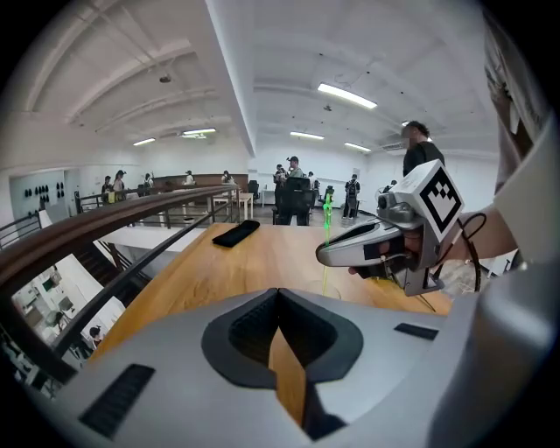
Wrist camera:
So how far away from us is pixel 198,178 in this picture (metres)? Digits only. 4.81
Depth estimate for pixel 242,176, please. I need it in metres. Digits only. 5.13
If I'm looking through this camera, how far away is pixel 247,234 (metres)? Digits only. 0.69
pixel 211,137 further from lens than pixel 298,222 Yes.
In this picture, how far from the camera is pixel 165,194 (metres)? Digits only. 0.50
How far from the camera would you say pixel 340,194 is (metres)? Digits only. 5.78
